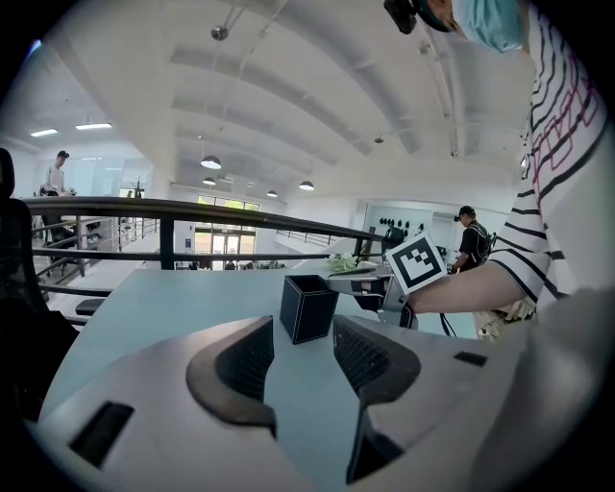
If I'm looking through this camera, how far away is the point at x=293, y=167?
about 563.6 cm
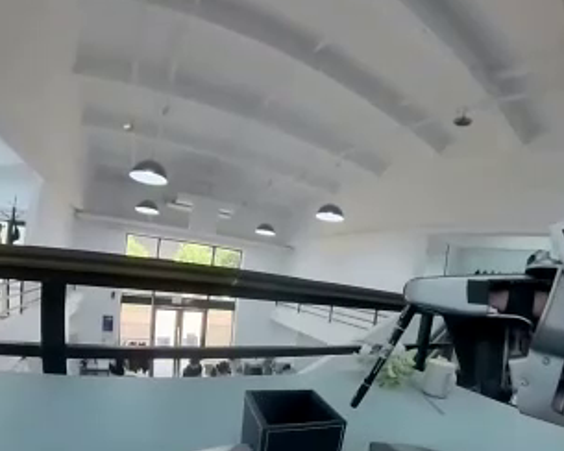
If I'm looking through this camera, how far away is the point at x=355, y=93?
about 402.7 cm
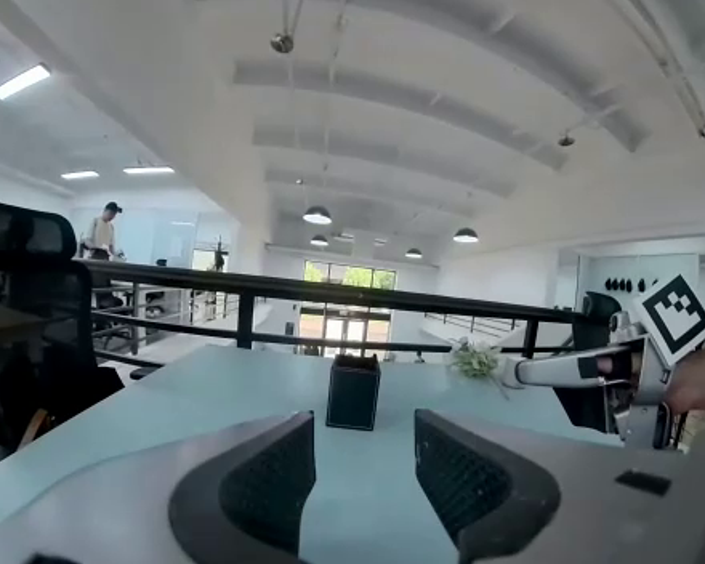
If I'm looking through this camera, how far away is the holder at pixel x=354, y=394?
about 41.3 cm
